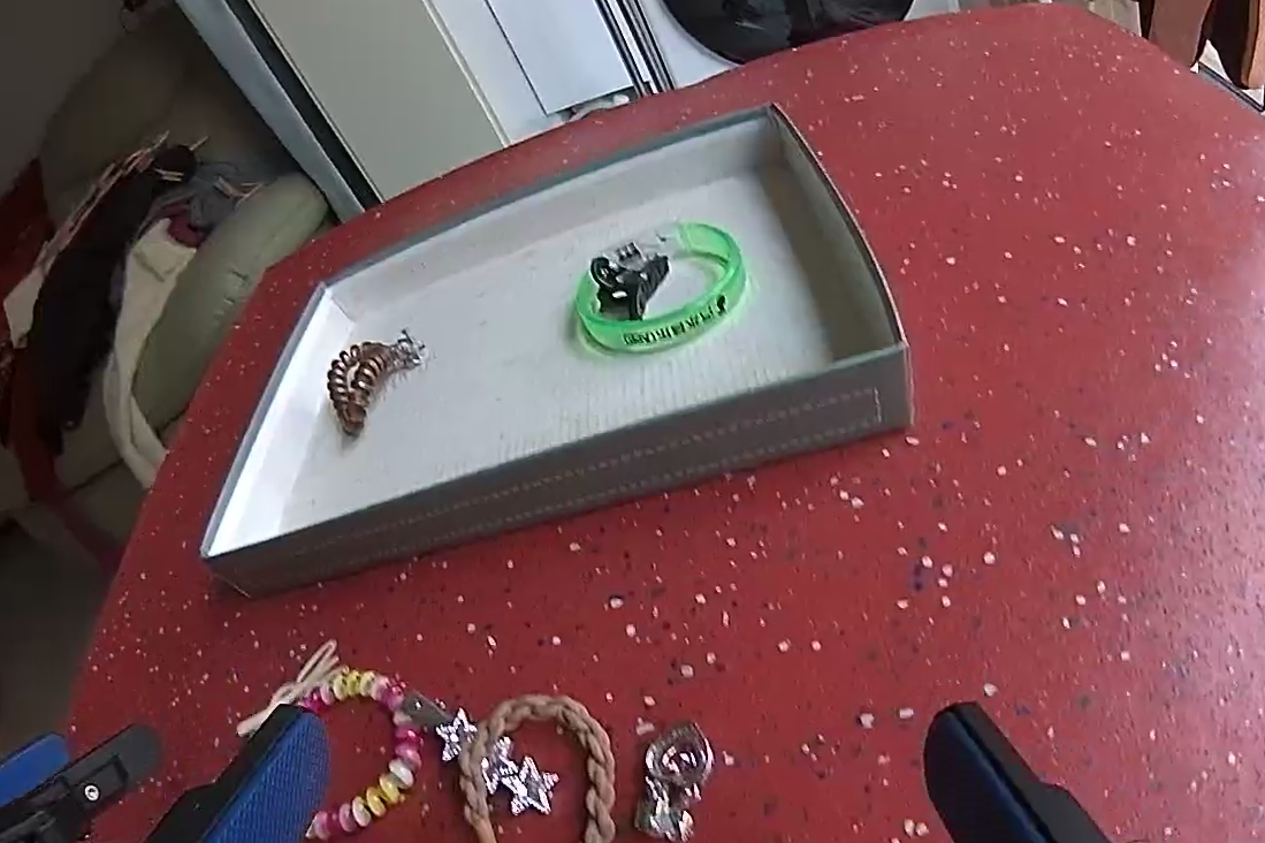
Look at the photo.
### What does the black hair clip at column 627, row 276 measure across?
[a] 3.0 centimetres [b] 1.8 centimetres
a

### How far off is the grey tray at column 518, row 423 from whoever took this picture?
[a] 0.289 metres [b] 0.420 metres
a

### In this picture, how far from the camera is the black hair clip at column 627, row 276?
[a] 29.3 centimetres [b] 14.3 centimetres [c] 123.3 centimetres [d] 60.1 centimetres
a

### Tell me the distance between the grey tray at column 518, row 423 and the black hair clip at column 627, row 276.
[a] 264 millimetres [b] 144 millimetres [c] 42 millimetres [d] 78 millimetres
d

